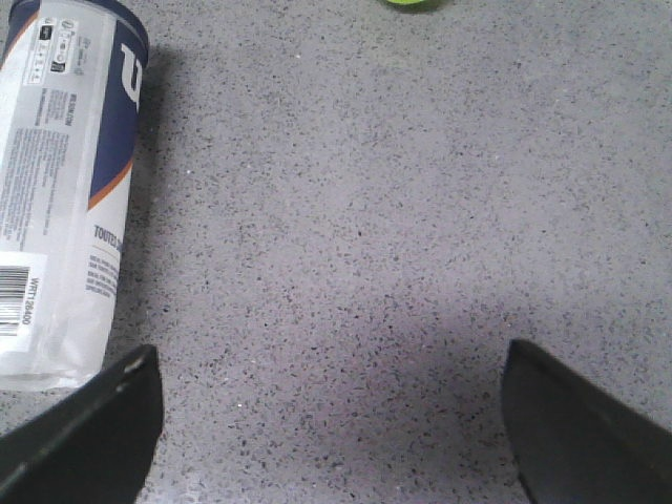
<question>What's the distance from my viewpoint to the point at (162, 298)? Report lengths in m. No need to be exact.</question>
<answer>~0.30 m</answer>
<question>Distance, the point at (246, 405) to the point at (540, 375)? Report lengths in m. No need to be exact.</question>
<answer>~0.21 m</answer>
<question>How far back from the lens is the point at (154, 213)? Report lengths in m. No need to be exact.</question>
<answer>~0.32 m</answer>
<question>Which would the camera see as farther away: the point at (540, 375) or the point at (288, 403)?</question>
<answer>The point at (288, 403)</answer>
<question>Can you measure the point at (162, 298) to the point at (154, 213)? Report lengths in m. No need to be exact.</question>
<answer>~0.06 m</answer>
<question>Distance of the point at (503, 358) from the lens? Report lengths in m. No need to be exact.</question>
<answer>~0.29 m</answer>
